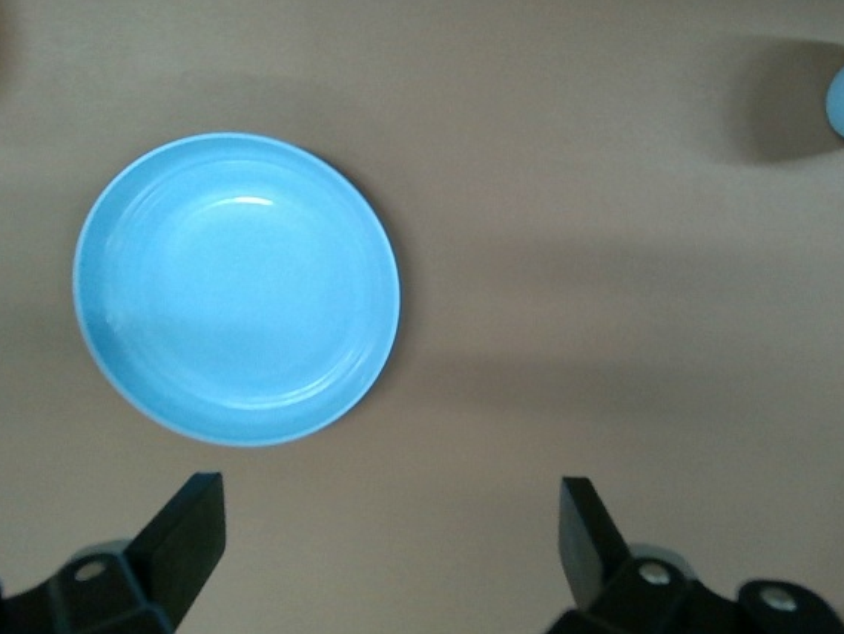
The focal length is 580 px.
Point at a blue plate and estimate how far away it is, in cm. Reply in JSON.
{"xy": [235, 278], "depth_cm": 36.9}
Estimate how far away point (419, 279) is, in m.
0.380
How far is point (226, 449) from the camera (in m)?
0.399
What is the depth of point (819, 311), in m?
0.397
